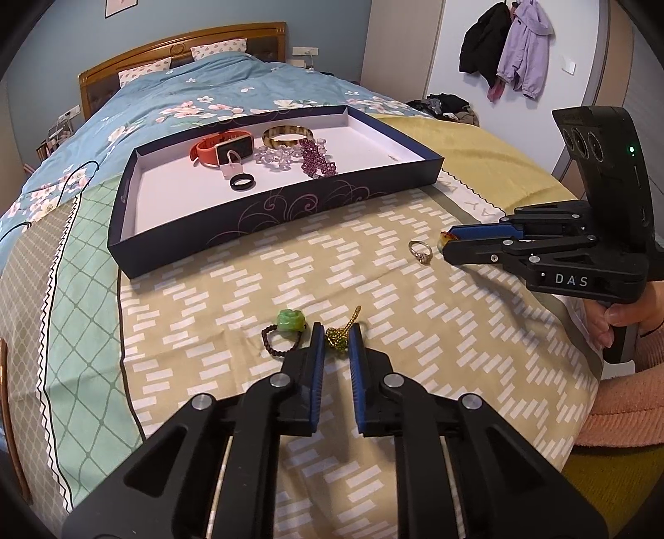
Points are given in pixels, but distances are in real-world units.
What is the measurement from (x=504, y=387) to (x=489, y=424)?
0.282 feet

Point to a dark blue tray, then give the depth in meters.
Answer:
[290,207], 0.175 meters

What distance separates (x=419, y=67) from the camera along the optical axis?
5.042 feet

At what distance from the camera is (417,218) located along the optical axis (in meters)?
0.21

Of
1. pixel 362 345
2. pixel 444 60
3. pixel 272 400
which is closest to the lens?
pixel 272 400

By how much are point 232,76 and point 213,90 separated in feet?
1.66

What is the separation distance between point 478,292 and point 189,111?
0.75 metres

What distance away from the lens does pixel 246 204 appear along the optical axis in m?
0.15

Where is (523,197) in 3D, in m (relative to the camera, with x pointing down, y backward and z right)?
(-0.094, -0.267, 0.255)

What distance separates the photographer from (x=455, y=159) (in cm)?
31.0

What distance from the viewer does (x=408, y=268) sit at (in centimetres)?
16.8

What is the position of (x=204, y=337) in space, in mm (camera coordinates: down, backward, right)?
(37, -120, -69)

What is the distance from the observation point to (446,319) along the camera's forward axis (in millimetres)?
144

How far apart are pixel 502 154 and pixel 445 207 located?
0.29 metres

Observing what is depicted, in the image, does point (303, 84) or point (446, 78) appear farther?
point (446, 78)

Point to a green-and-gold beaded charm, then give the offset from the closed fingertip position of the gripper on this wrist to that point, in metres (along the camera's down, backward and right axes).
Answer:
[338, 337], offset (0.001, 0.002, 0.002)

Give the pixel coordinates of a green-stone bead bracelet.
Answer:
(286, 331)

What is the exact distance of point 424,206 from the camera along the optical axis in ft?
0.72

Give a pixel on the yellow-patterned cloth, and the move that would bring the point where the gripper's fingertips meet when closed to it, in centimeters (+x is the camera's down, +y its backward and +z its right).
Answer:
[373, 282], offset (-2.5, -2.6, 2.4)

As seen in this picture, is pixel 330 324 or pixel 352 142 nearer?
pixel 330 324

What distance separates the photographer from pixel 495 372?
0.396 feet
